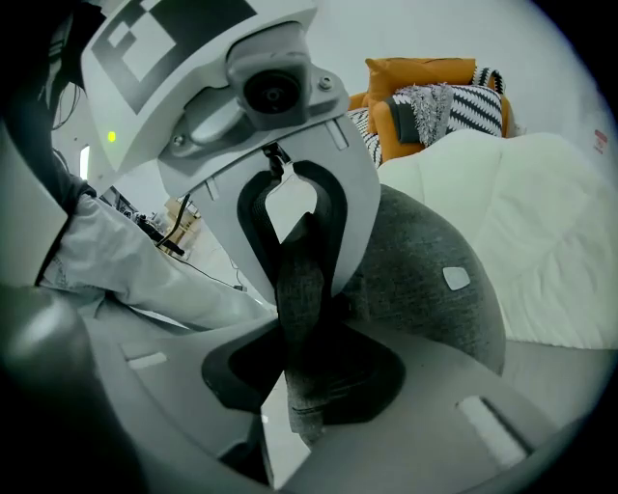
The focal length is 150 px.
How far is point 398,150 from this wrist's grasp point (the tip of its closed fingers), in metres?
0.583

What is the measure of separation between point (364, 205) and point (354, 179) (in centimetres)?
1.6

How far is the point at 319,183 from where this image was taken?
8.4cm

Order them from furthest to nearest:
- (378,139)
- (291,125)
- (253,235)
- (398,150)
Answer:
1. (378,139)
2. (398,150)
3. (253,235)
4. (291,125)

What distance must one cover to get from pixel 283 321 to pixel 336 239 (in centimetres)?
5.8

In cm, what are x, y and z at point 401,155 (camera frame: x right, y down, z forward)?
(32.4, -31.6, 41.4)

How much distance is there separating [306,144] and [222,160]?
4.7 centimetres

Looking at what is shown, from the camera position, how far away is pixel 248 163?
0.234 ft

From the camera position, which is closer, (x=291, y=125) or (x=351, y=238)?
(x=291, y=125)

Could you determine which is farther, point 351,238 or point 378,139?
point 378,139

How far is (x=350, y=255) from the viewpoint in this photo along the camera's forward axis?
96 millimetres

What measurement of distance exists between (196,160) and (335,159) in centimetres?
7.8

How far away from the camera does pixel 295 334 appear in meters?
0.068

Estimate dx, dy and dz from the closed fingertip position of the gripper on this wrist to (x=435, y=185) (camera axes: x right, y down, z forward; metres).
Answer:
(0.367, -0.224, 0.215)

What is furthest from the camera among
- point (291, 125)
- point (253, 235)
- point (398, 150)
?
point (398, 150)

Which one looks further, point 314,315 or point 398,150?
point 398,150

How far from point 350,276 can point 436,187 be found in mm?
440

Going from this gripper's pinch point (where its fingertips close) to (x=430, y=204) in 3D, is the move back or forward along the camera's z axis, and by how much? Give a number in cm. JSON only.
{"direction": "forward", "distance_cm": 24.2}

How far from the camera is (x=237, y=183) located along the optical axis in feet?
0.243

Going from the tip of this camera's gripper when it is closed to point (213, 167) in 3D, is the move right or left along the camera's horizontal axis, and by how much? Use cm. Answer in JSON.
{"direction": "left", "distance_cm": 4.6}

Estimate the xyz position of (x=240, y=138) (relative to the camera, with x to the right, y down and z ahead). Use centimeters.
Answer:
(-3.5, -5.6, 6.1)

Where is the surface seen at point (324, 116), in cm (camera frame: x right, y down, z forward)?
(0.8, -6.7, 6.0)

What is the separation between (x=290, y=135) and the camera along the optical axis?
6.6 centimetres

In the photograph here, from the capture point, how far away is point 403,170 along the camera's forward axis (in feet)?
1.236

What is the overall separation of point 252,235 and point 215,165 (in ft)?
0.154

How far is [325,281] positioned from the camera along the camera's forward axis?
100 mm

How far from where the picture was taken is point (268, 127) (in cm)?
6.1
